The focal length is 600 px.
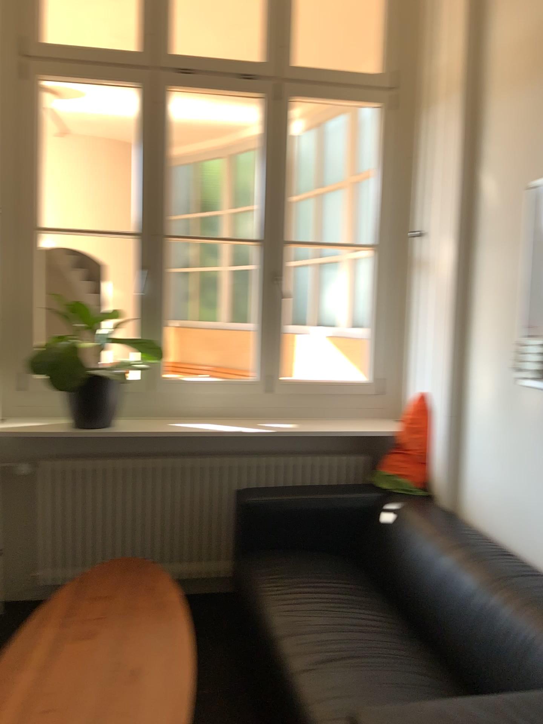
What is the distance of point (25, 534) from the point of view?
2.82m

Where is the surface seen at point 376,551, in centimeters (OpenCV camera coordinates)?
(44, 81, 254)

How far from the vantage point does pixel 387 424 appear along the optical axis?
312cm

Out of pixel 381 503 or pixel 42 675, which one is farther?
pixel 381 503

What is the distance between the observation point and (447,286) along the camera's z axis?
269 cm

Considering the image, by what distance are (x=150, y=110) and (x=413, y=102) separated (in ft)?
4.45

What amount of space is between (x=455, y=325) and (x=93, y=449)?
1.79 metres

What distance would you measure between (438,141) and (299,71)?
83cm

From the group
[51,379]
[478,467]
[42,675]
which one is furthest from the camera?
[51,379]

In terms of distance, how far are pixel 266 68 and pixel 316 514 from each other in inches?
87.1

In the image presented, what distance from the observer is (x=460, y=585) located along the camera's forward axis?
191 centimetres

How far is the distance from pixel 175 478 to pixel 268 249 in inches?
49.1

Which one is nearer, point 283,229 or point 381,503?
point 381,503

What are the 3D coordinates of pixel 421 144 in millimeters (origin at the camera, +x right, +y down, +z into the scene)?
(749, -1086, 3035)

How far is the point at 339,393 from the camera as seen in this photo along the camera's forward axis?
3.29 m

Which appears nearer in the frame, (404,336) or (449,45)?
(449,45)

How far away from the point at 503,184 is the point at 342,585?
165 cm

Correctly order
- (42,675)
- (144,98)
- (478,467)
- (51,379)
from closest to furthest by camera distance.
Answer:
(42,675) < (478,467) < (51,379) < (144,98)

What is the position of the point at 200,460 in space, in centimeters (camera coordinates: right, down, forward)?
(-36, 51, 302)

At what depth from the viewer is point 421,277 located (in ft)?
9.86

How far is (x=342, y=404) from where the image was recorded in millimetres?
3258

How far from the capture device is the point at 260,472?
3051 mm

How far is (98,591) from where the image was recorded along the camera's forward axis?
222 centimetres
